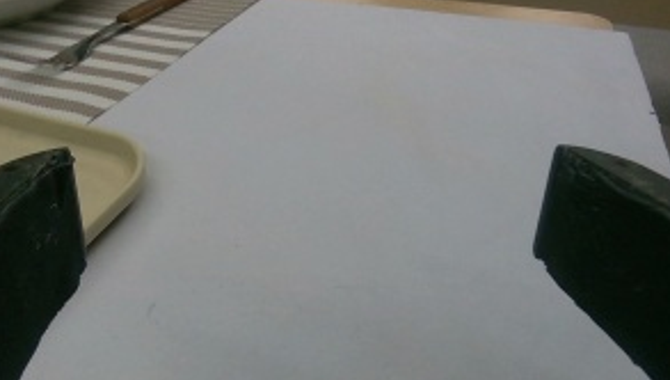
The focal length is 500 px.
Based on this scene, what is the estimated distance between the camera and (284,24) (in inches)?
15.23

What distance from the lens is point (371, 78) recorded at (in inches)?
12.34

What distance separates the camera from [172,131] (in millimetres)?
259

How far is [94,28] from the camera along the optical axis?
1.219 ft

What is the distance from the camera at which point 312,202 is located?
0.219 m

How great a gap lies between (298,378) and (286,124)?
14.9cm

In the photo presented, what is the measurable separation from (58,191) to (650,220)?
89 mm

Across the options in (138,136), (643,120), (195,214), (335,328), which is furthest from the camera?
(643,120)

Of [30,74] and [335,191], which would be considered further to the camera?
[30,74]

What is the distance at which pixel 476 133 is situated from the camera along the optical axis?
10.52 inches

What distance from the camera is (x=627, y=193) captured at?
8.0cm

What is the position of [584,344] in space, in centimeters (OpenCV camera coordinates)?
(7.8, 4.9, 16.8)

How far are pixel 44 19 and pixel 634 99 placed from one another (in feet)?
1.402

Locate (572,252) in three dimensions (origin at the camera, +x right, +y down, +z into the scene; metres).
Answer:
(0.040, 0.011, 0.091)

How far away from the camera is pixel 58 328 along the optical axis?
0.161 m

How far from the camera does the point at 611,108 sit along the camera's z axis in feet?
0.961

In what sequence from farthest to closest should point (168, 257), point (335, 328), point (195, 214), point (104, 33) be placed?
point (104, 33), point (195, 214), point (168, 257), point (335, 328)

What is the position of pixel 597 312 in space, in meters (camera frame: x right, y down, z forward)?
(0.042, 0.020, 0.087)

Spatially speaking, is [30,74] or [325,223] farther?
[30,74]

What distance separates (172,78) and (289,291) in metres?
0.188

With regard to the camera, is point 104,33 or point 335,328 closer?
point 335,328

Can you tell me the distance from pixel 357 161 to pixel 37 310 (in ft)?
0.611

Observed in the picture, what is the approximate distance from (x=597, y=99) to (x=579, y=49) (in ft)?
0.242
